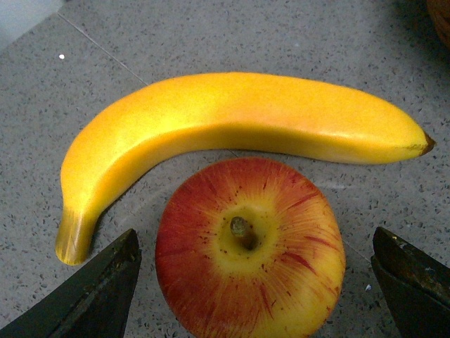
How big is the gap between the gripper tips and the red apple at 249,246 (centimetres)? It's 1.5 cm.
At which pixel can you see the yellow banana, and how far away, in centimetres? 233,122, 13.6 cm
